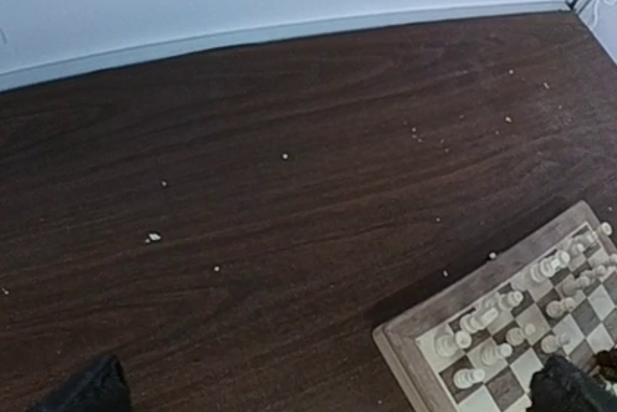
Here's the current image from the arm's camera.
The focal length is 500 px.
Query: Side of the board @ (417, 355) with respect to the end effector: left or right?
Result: right
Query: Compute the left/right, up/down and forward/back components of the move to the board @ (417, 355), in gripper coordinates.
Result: right: 0.066 metres / down: 0.211 metres / forward: 0.187 metres
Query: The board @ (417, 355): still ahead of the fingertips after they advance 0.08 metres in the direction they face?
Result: yes
